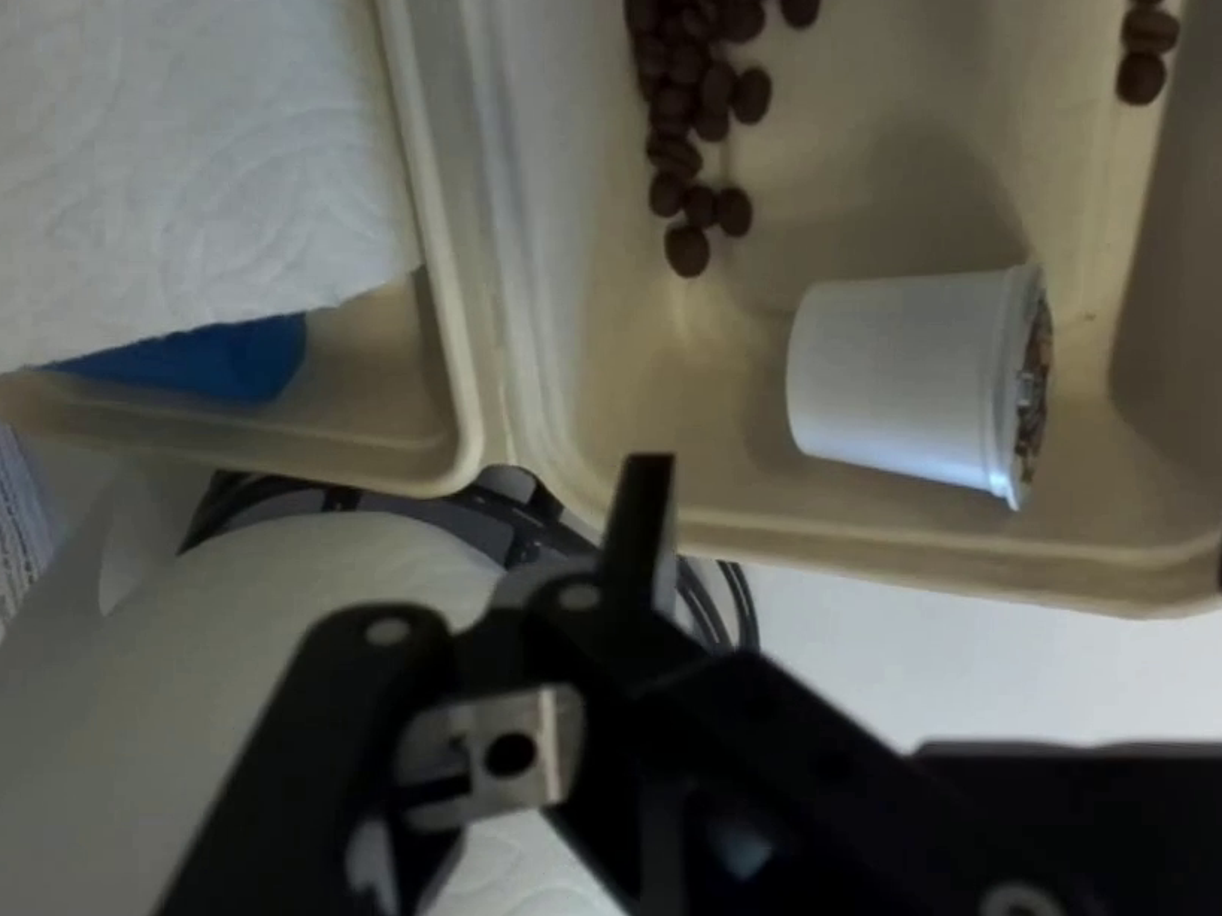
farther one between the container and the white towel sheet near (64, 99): The container.
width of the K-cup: 0.050 m.
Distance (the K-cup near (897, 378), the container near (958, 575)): 0.045 m.
